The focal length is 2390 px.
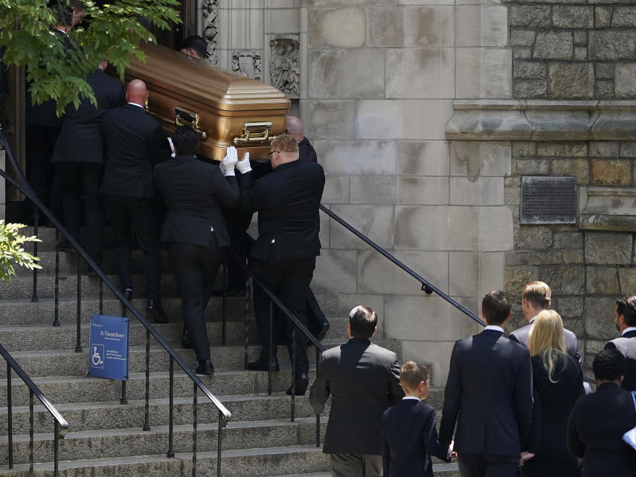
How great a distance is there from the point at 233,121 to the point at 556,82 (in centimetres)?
351

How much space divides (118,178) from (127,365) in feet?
6.95

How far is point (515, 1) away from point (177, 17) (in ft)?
22.3

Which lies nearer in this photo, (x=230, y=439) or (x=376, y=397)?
(x=376, y=397)

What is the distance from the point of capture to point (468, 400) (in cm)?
1279

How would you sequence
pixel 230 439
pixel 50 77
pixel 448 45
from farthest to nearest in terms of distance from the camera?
pixel 448 45, pixel 230 439, pixel 50 77

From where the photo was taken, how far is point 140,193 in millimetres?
18164

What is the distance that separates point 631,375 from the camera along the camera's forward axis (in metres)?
14.0

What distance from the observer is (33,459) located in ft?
49.2

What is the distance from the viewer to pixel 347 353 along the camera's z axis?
44.5 ft

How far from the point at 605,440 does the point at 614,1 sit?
9.15 meters

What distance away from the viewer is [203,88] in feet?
59.3

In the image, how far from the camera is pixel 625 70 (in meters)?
20.3

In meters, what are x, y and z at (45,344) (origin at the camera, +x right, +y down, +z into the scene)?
(-2.04, 0.79, 17.78)

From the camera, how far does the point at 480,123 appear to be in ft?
65.2

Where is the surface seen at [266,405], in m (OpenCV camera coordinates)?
(-0.38, 1.24, 17.73)

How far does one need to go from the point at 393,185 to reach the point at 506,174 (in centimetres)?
99

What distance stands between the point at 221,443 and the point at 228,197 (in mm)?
2182

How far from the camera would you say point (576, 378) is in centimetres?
1292

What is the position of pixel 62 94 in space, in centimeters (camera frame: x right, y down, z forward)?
(-140, -79, 1309)

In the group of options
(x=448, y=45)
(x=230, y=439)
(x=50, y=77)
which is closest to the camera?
(x=50, y=77)

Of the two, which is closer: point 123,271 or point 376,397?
point 376,397
